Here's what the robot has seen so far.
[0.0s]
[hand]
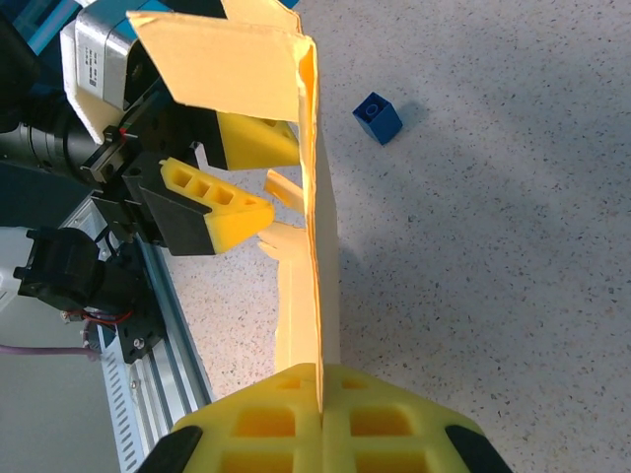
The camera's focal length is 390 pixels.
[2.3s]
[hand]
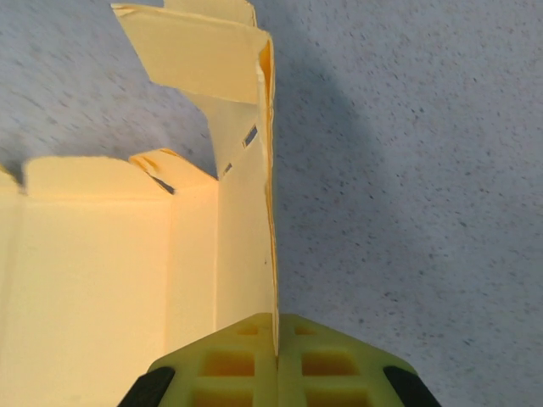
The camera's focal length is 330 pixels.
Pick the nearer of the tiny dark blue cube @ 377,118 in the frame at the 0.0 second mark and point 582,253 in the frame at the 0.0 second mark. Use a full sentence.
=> Between the tiny dark blue cube @ 377,118 in the frame at the 0.0 second mark and point 582,253 in the frame at the 0.0 second mark, the one that comes first in depth is point 582,253 in the frame at the 0.0 second mark.
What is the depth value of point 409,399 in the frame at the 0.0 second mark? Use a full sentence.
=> The distance from the camera to point 409,399 in the frame at the 0.0 second mark comes out to 7.2 cm.
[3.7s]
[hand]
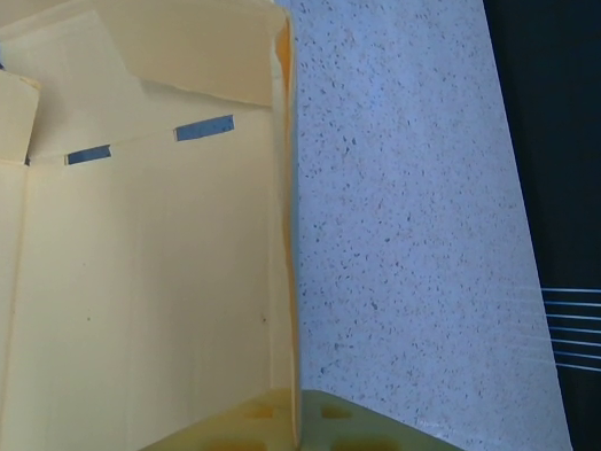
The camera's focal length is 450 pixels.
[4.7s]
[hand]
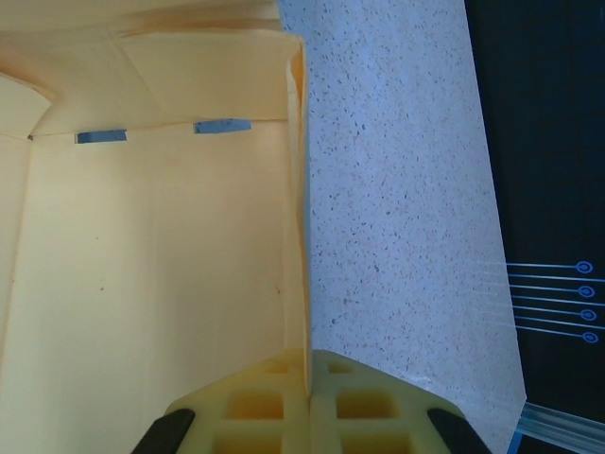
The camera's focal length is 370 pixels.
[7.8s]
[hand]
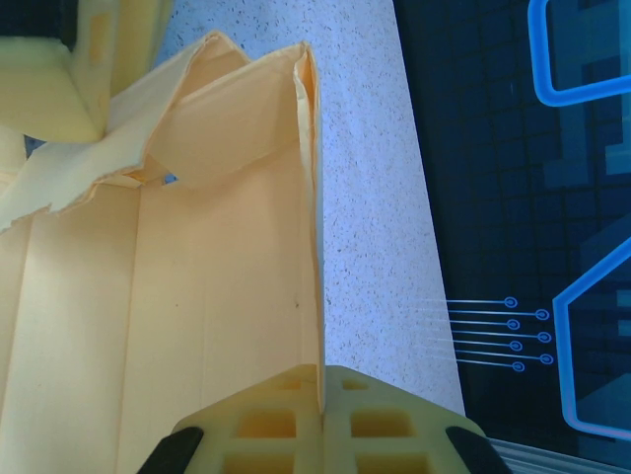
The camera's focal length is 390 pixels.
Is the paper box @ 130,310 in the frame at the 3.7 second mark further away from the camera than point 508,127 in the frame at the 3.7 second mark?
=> No.
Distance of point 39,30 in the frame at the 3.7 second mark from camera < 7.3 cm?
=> No.
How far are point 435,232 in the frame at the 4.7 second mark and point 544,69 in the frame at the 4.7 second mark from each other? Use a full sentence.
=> distance from point 435,232 in the frame at the 4.7 second mark to point 544,69 in the frame at the 4.7 second mark is roughly 24.3 cm
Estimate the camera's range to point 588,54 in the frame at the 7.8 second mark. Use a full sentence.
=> Point 588,54 in the frame at the 7.8 second mark is at a depth of 42.0 cm.
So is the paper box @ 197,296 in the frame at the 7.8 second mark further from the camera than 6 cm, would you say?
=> Yes.
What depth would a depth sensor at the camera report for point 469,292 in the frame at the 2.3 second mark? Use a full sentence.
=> Measured from the camera, point 469,292 in the frame at the 2.3 second mark is 29.0 cm away.
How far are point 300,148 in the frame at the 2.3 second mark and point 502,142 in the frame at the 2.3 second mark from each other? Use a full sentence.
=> As the crow flies, point 300,148 in the frame at the 2.3 second mark to point 502,142 in the frame at the 2.3 second mark is 20.2 cm.
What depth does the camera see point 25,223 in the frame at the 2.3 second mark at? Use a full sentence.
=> From the lens, point 25,223 in the frame at the 2.3 second mark is about 21.4 cm away.
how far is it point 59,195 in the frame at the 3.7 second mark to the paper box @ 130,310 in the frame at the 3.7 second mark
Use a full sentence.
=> Measured in 3D, the distance from point 59,195 in the frame at the 3.7 second mark to the paper box @ 130,310 in the frame at the 3.7 second mark is 4.7 cm.
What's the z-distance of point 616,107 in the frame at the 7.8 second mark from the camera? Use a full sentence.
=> Point 616,107 in the frame at the 7.8 second mark has a depth from the camera of 42.4 cm.
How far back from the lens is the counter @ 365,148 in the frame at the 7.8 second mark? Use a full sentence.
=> The counter @ 365,148 in the frame at the 7.8 second mark sits 39.7 cm from the camera.
